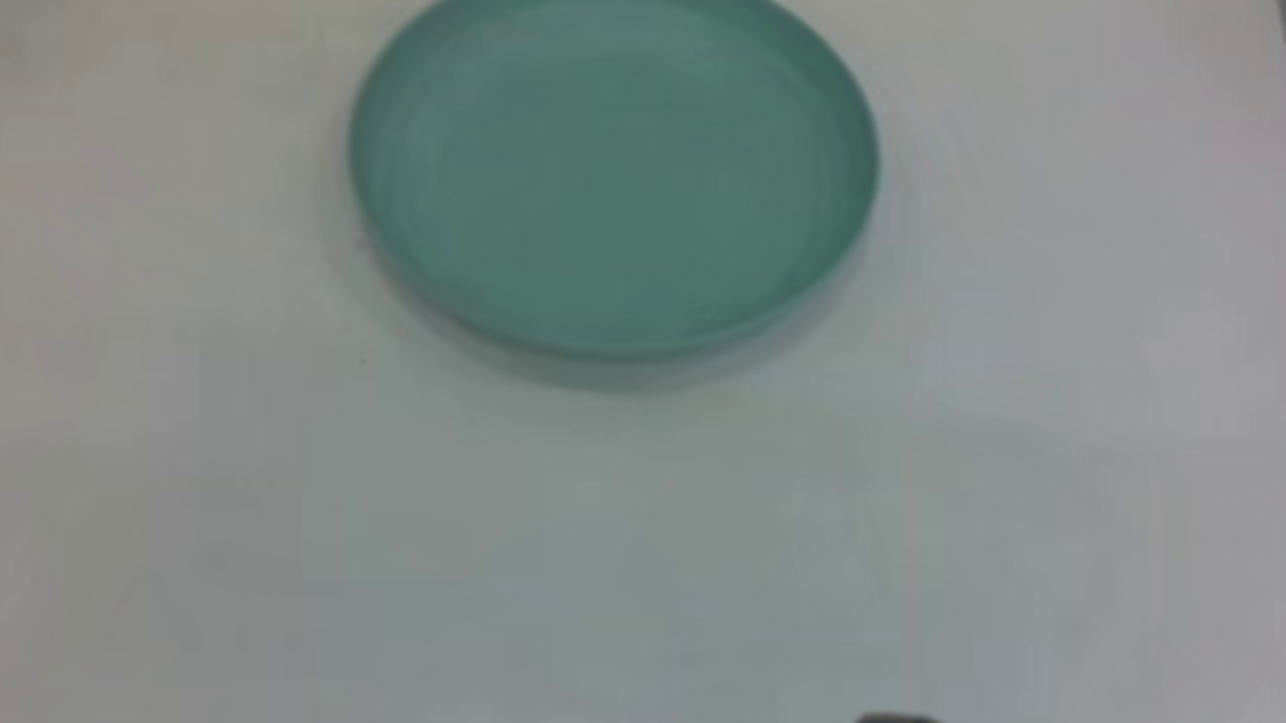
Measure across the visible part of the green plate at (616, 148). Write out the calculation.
True size ≈ 20.0 cm
Edges: (351, 160), (877, 160)
Size in pixels = 877 − 351 = 526 px
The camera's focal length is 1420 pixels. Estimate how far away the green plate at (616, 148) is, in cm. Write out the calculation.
Distance from the camera = focal length × true size / size in pixels = 1420 × 20.0 / 526 = 54.0 cm
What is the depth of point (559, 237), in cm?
54.0
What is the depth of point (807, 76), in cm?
57.3
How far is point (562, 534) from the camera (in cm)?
48.1
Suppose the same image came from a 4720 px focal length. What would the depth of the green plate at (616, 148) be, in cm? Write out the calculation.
Distance from the camera = focal length × true size / size in pixels = 4720 × 20.0 / 526 = 179.5 cm
